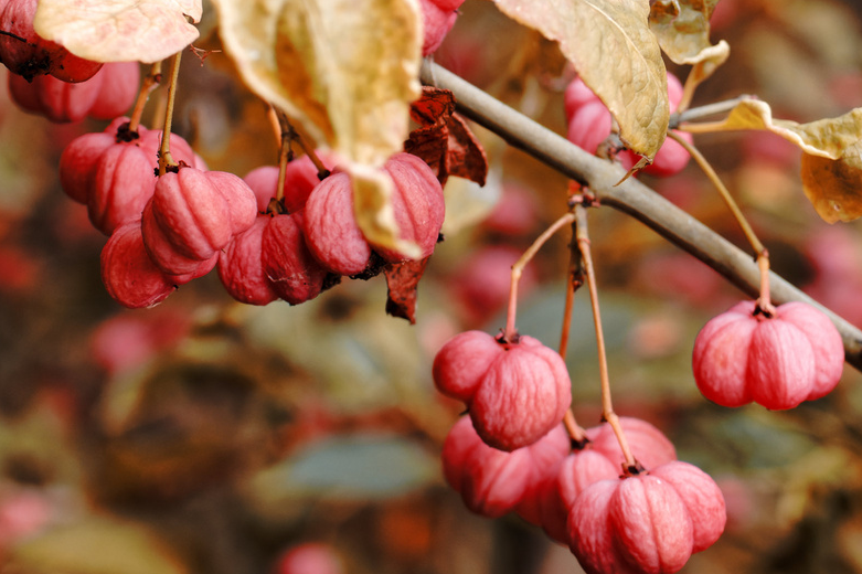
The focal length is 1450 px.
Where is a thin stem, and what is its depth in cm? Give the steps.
Location: (599, 332)
Endpoints: (577, 197), (628, 471)
Span in pixels = √((628 − 577)² + (471 − 197)²) = 279 px
True span ≈ 2.3 cm
Depth = focal length × true span ÷ span in pixels = 1450 × 2.3 ÷ 279 = 12.0 cm
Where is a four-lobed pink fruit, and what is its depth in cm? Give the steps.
Location: (767, 355)
Endpoints: (692, 361), (844, 350)
Span in pixels = √((844 − 692)² + (361 − 350)²) = 152 px
True span ≈ 1.2 cm
Depth = focal length × true span ÷ span in pixels = 1450 × 1.2 ÷ 152 = 11.4 cm
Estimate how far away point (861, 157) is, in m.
0.116
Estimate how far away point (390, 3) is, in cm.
9.3
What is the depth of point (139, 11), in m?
0.100
